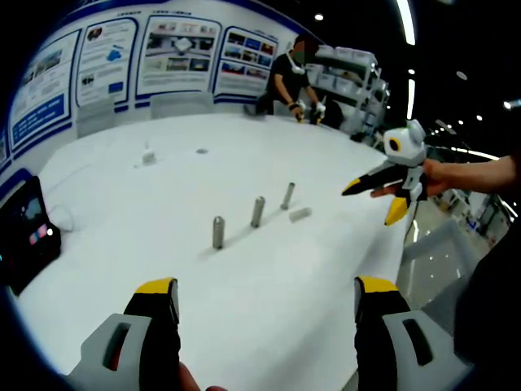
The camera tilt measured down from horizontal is 34 degrees.
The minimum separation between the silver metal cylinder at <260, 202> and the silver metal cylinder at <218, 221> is 2.6 inches.
